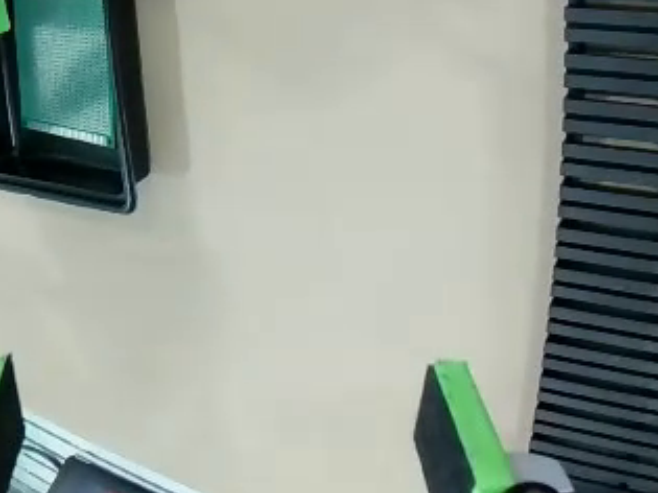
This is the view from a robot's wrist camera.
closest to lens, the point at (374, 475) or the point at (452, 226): point at (452, 226)
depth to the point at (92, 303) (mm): 452
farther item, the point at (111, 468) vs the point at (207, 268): point at (111, 468)
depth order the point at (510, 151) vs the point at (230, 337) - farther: point at (230, 337)
